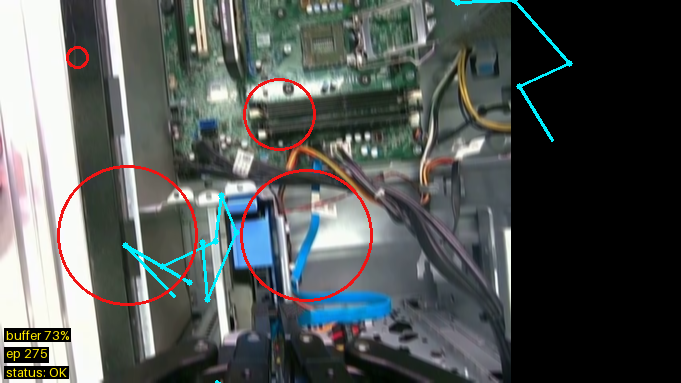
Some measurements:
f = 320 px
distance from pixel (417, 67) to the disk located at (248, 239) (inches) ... 10.4
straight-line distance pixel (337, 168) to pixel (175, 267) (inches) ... 6.7
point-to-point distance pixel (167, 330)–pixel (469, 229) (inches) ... 9.8
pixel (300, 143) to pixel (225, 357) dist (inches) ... 9.1
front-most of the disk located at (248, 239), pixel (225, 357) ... pixel (225, 357)
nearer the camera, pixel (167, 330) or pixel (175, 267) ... pixel (167, 330)
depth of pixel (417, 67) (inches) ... 12.4
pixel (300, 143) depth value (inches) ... 12.1
